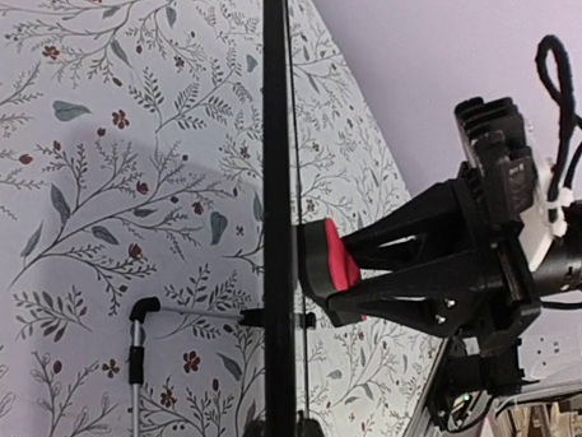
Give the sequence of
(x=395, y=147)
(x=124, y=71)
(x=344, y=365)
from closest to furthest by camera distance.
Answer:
(x=124, y=71) < (x=344, y=365) < (x=395, y=147)

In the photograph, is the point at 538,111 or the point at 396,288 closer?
the point at 396,288

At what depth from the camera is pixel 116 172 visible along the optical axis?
1.025 ft

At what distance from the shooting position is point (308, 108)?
22.39 inches

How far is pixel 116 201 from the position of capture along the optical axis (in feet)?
1.004

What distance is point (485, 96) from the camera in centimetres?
66.2

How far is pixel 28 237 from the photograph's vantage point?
245 mm

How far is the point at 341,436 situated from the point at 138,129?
0.362 m

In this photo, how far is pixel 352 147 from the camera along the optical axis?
24.66 inches

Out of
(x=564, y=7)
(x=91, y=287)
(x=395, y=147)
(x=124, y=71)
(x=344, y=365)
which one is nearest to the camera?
(x=91, y=287)

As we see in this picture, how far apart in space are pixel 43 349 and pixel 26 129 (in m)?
0.151

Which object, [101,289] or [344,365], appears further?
[344,365]

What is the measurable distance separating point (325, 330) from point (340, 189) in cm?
19.6

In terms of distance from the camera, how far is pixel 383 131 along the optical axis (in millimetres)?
776

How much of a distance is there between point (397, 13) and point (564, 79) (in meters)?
0.622

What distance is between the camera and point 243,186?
420mm

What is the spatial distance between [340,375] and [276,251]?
0.400m

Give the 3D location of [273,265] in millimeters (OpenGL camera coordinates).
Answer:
(-3, -9, -84)

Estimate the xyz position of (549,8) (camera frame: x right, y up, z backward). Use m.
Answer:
(0.416, 0.334, -0.556)

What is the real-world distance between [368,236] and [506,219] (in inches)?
3.08

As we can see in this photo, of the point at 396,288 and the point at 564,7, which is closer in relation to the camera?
the point at 396,288

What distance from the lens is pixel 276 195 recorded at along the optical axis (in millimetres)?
90

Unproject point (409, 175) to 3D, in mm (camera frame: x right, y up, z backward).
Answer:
(219, 80, -779)
